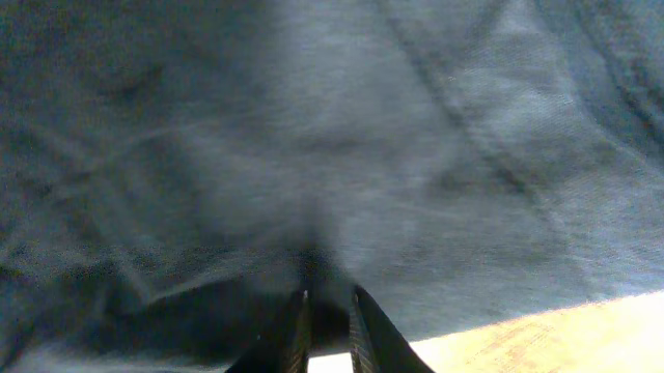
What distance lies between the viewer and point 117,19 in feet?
0.291

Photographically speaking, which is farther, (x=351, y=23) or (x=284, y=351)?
(x=351, y=23)

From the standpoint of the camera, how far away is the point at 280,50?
0.289ft

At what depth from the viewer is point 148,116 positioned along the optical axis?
0.099 m

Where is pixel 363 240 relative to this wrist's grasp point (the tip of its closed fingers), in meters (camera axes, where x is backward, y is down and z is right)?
(-0.010, -0.018, 0.011)

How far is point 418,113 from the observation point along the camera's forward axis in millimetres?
91

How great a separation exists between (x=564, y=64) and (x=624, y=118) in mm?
21

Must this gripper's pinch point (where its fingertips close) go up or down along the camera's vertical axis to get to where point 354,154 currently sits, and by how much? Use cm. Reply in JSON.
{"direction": "up", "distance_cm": 4.4}

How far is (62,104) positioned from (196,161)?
0.139ft

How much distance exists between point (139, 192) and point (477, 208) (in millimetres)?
105

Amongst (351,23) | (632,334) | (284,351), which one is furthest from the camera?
(632,334)

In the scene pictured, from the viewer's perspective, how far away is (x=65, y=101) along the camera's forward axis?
98mm

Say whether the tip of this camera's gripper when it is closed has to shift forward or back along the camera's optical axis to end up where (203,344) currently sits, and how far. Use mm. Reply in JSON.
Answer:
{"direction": "forward", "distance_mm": 20}

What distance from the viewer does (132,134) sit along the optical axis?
10.1cm

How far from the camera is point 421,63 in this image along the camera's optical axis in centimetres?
8.6

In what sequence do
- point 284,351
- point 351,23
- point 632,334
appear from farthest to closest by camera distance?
point 632,334 → point 351,23 → point 284,351

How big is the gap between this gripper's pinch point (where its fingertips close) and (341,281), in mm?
15

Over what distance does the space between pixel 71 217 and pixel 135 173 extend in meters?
0.031

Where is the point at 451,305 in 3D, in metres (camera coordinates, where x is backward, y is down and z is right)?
(-0.111, 0.040, 0.041)

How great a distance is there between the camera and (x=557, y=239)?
0.097 metres

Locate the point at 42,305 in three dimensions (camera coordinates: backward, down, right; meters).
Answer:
(-0.123, 0.044, -0.106)

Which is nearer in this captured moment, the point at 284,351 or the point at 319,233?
the point at 284,351

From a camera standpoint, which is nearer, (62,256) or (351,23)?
(351,23)

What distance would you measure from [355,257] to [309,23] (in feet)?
0.225

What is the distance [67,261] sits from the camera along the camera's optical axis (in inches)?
4.63

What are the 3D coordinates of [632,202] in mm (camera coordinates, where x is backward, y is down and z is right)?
(-90, 5, 82)

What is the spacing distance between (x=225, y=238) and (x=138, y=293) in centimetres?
4.0
